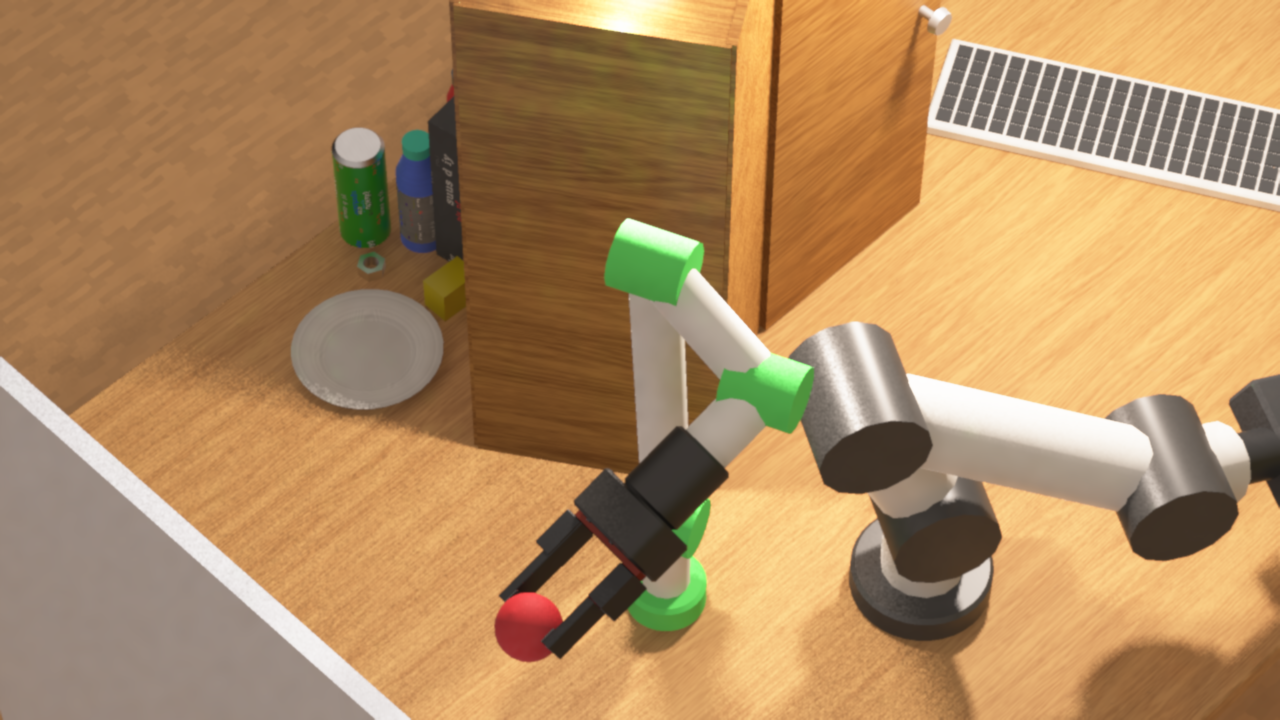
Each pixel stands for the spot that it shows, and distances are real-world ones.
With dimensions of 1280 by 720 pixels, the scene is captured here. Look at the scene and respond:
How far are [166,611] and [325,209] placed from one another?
70.97 inches

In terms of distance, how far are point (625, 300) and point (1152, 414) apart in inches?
19.16

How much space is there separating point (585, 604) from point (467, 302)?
496 millimetres

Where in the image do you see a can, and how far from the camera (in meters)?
[361,187], 3.461 meters

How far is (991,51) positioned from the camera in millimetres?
3694

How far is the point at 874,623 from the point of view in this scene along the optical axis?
325.3 cm

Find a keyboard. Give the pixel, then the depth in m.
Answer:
(1109, 123), 3.628 m

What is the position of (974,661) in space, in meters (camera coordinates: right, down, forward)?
(0.313, 0.282, 3.236)

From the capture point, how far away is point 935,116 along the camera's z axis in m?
3.637

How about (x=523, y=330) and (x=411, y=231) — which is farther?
(x=411, y=231)

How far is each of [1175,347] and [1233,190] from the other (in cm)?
21.0

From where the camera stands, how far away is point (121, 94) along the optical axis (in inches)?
194.30

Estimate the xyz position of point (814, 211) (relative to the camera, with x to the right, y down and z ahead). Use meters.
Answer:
(0.171, -0.146, 3.400)

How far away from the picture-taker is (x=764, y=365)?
2818 millimetres

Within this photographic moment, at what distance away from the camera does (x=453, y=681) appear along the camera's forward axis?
3.220m

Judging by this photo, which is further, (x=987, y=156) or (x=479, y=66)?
(x=987, y=156)

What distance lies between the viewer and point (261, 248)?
4.761m

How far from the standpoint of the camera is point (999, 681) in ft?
10.572

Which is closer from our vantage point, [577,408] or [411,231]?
[577,408]
